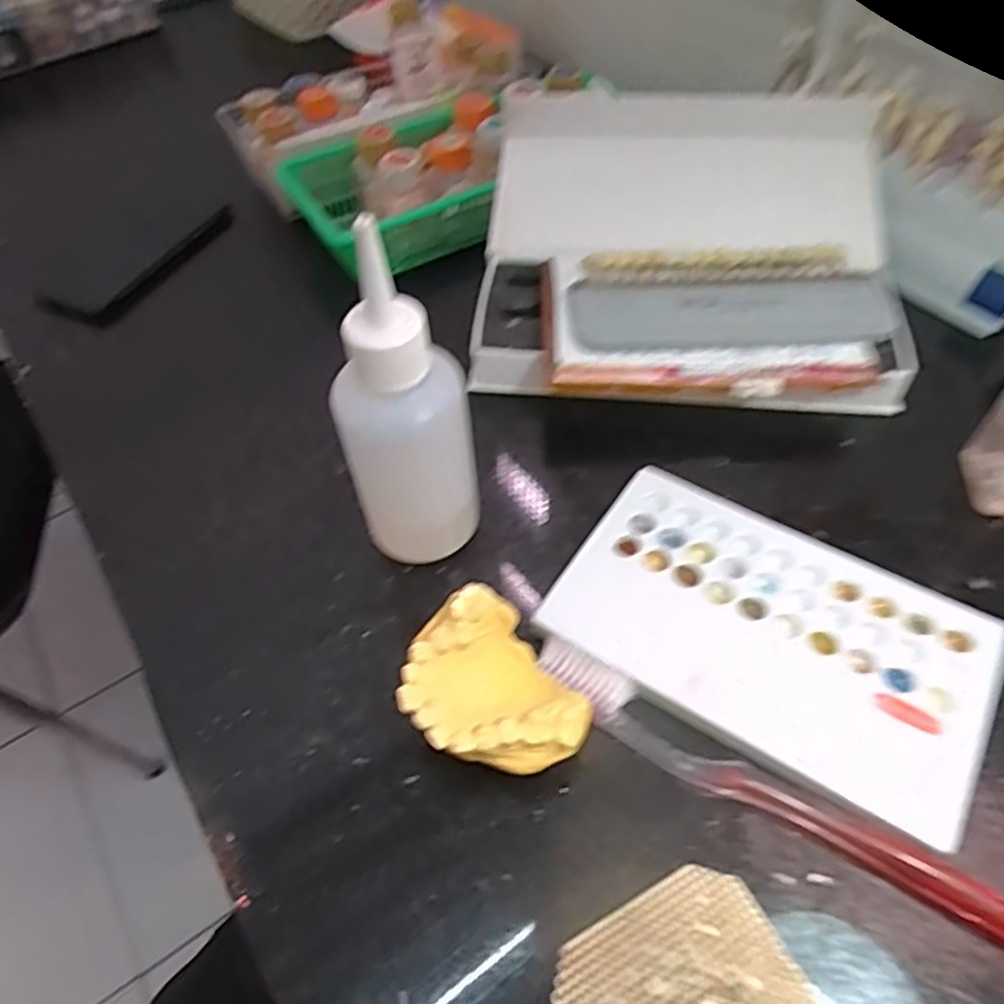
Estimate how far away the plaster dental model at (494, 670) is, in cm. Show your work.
Opposite edges: (448, 596), (574, 755)
Actual span ≈ 7.1 cm
Span in pixels = √((574 - 448)² + (755 - 596)²) = 203 px
Focal length ≈ 710 px
Distance from the camera = focal length · actual span / span in pixels = 710 · 7.1 / 203 = 24.8 cm
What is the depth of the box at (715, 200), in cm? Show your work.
Opposite edges: (468, 352), (918, 355)
Actual span ≈ 24.4 cm
Span in pixels = √((918 - 468)² + (355 - 352)²) = 450 px
Distance from the camera = focal length · actual span / span in pixels = 710 · 24.4 / 450 = 38.5 cm
